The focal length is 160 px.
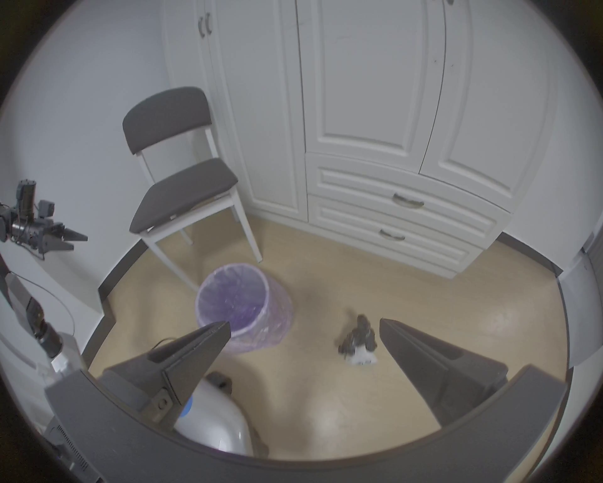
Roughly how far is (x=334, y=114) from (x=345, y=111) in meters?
0.035

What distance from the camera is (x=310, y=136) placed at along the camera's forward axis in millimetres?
507

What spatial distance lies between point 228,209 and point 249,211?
209mm

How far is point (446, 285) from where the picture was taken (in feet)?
2.031

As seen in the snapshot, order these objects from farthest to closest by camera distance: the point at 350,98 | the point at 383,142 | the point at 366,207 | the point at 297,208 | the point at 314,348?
the point at 297,208 > the point at 366,207 > the point at 314,348 > the point at 383,142 > the point at 350,98

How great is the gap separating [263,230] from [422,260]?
2.793 ft

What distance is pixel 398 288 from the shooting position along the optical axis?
0.648m

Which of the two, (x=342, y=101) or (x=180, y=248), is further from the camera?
(x=180, y=248)

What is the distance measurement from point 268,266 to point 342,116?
677 millimetres

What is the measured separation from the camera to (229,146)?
69.3cm

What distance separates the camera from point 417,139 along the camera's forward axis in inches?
14.20

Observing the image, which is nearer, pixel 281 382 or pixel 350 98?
pixel 350 98

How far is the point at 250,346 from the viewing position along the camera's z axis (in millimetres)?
370

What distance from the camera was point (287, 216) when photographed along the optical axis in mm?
892

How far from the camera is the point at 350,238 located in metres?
0.787

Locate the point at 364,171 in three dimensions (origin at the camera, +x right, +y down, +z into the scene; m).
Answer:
(0.215, -0.238, 0.510)

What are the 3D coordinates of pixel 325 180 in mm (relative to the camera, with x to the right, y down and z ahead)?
(93, -239, 610)

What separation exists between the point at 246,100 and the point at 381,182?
594 millimetres

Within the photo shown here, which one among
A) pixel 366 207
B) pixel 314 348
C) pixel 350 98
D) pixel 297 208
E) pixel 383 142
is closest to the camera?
pixel 350 98

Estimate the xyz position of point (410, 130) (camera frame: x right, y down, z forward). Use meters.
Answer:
(0.308, -0.315, 0.354)

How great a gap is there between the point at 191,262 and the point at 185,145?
850 millimetres

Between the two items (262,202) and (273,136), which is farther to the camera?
(262,202)

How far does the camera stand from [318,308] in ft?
2.054
